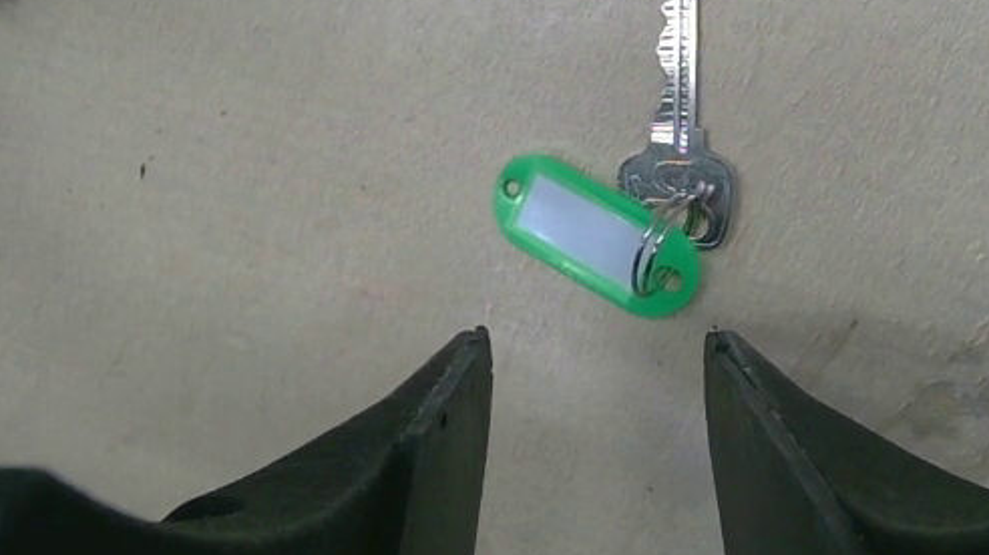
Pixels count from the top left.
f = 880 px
<question>Is 6 centimetres forward too far, in the sense that the gripper's fingertips would go past the green-tagged key at <583, 228>?</question>
<answer>Yes.</answer>
<question>Would the gripper be moving toward the silver key at <672, 167> if it shifted to the right?</question>
<answer>Yes.</answer>
<question>What is the camera-frame offset (left/right, up/down, forward/back) of the silver key at <672, 167> relative to the green-tagged key at <583, 228>? Roughly is fine.</question>
<answer>Right: 2 centimetres, up: 1 centimetre and back: 0 centimetres.</answer>
